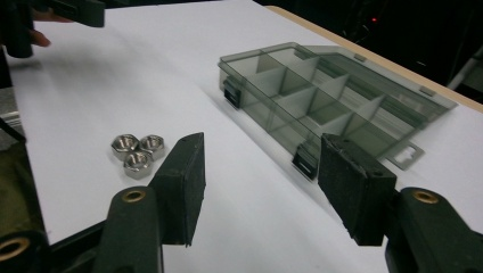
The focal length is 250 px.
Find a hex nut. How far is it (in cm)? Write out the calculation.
Position in the image: (124, 145)
Edges: (114, 152), (134, 136)
Apparent span = √((134 - 114)² + (152 - 136)²) = 26 px
Actual span ≈ 2.2 cm
Depth = focal length × actual span / apparent span = 250 × 2.2 / 26 = 21.2 cm
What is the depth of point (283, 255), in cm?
17.6
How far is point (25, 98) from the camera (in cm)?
26.0
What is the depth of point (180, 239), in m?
0.069
